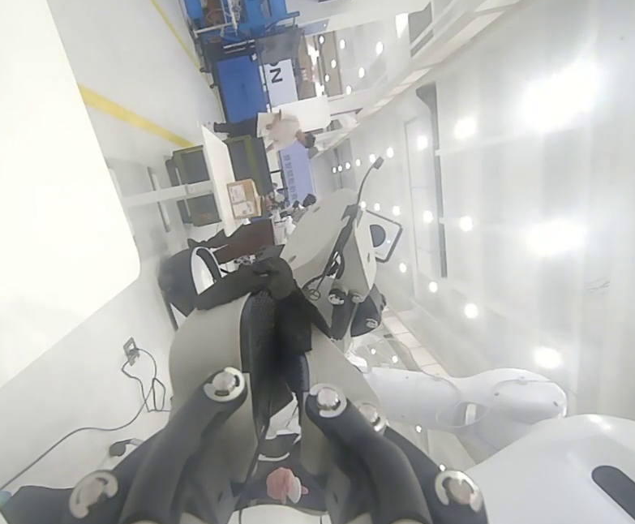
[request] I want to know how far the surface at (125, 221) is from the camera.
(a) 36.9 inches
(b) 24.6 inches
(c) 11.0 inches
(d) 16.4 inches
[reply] (b)
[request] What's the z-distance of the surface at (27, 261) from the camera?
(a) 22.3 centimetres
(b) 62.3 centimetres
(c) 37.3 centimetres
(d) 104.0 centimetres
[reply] (c)
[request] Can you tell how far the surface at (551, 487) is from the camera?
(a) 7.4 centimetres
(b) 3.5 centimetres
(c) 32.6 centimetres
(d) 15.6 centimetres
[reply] (c)
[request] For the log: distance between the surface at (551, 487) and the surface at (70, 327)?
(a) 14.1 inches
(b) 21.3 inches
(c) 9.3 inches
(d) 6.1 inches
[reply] (b)
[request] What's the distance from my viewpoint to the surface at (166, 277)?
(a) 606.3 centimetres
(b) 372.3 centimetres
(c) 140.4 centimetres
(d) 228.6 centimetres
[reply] (d)
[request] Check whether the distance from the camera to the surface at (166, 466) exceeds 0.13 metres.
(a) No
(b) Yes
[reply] (a)
